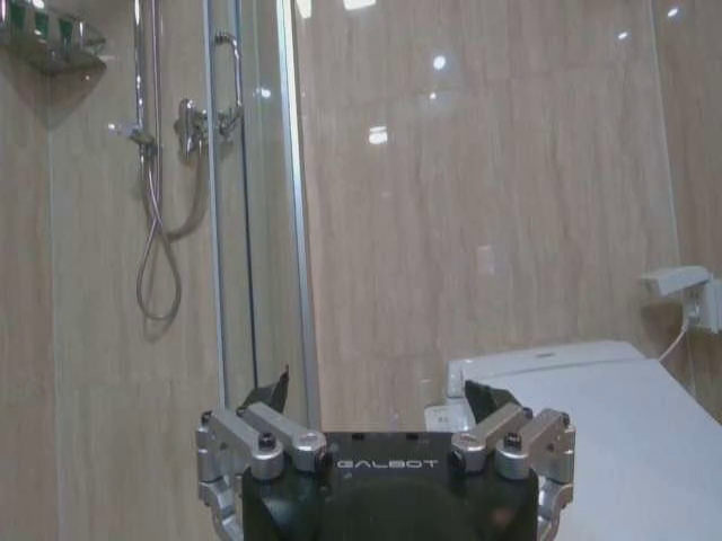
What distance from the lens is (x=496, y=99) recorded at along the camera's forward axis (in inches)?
42.05

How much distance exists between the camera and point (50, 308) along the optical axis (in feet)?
3.65

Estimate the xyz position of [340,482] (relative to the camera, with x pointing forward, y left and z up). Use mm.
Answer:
(116, 8, -47)

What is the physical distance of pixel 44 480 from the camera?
105.0cm

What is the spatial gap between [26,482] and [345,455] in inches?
52.48

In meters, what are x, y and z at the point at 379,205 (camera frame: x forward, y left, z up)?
(1.065, -0.040, 0.167)

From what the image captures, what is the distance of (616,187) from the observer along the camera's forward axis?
99.4 cm

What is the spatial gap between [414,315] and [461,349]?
5.71 inches

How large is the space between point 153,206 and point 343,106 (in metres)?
0.62

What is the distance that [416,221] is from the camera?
1051 millimetres

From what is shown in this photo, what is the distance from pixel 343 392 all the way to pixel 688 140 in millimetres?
1046

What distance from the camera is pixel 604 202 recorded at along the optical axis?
3.264 ft

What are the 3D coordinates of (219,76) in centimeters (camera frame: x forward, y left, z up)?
(71.0, 28.6, 30.4)

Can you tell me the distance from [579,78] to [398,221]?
60.5 cm

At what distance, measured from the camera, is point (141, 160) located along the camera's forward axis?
3.653 feet

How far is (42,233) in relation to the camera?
1108 millimetres

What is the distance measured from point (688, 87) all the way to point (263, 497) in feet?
4.19

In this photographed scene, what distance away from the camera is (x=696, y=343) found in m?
0.93
